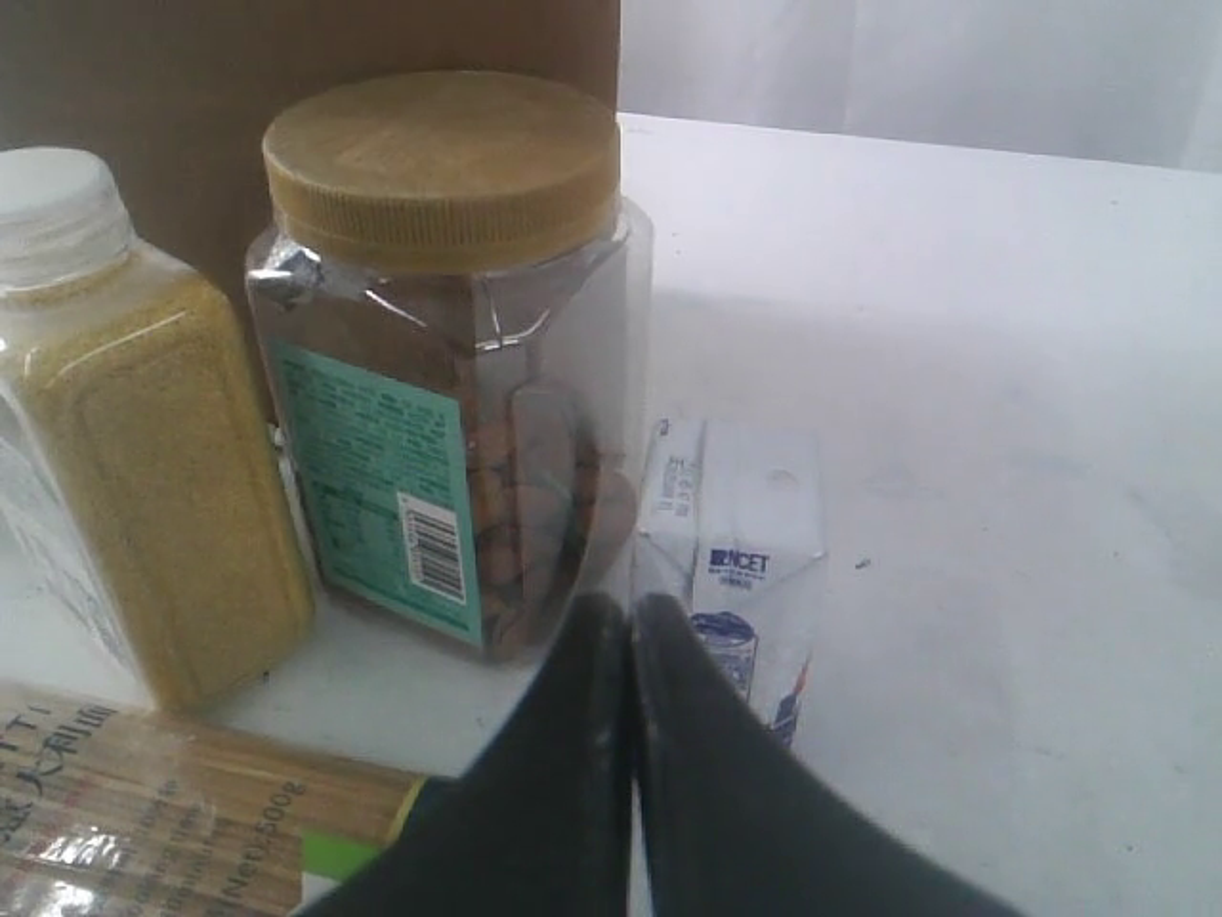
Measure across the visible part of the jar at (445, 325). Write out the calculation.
Physical size ≈ 17.5 cm
Edges: (431, 628), (458, 73)
Apparent size = √((458 - 431)² + (628 - 73)²) = 556 px
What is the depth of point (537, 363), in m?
0.254
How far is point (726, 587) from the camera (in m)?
0.234
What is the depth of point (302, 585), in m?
0.306
